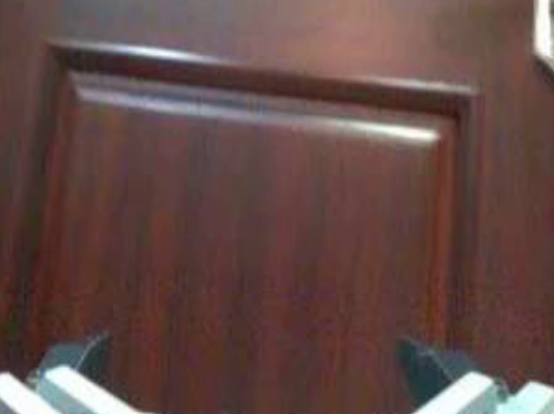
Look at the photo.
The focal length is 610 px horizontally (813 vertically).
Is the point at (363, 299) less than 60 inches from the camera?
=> Yes.
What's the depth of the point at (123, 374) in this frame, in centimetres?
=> Close to 61.1 centimetres.
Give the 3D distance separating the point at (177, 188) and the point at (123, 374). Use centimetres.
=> 15.1 centimetres or so.
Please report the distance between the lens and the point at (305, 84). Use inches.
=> Close to 24.7 inches.
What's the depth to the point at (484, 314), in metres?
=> 0.593 metres, roughly.
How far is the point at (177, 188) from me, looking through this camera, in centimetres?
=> Depth: 62.5 centimetres.
